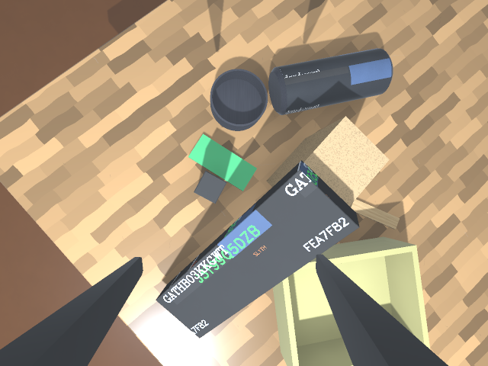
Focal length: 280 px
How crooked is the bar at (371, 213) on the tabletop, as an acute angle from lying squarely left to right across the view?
about 23 degrees
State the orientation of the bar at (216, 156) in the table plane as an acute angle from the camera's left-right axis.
about 32 degrees
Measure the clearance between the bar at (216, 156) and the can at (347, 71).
about 6.8 centimetres
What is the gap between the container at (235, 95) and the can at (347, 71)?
about 0.9 centimetres
